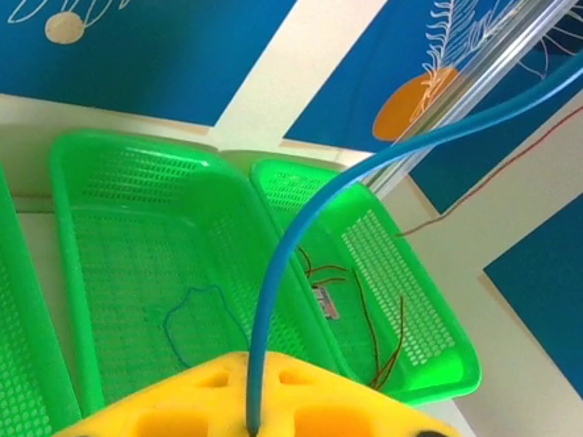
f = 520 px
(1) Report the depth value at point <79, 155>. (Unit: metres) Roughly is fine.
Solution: 0.55 m
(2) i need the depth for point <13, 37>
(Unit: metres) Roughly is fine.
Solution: 0.44 m
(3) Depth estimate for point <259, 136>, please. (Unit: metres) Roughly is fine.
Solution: 0.73 m
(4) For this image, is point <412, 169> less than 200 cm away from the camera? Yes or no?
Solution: Yes
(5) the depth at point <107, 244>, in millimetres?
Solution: 596 mm
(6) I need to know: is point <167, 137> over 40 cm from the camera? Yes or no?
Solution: Yes
